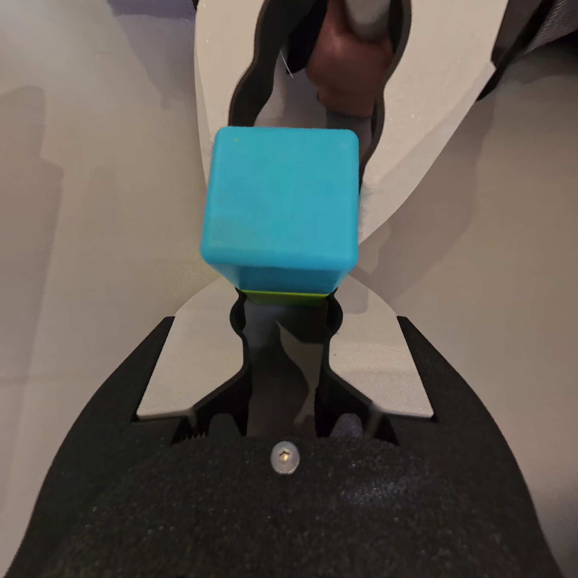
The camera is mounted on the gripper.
The camera is separated from the surface at [79, 479] by 5 cm.
The estimated depth of the blue cube at [281, 203] from the camera is 6 cm.
The surface at [77, 185] has a depth from the camera of 16 cm.
